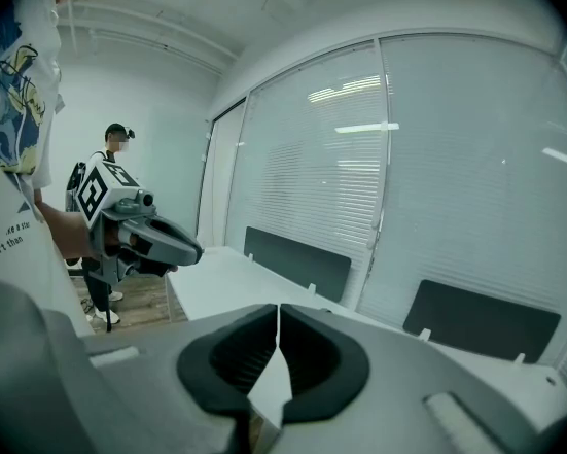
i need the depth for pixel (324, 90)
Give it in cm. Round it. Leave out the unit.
77

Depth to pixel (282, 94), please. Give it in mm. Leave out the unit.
996

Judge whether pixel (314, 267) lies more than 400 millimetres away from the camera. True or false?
true

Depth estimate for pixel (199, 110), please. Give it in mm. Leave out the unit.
1771

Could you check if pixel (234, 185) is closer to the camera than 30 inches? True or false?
false

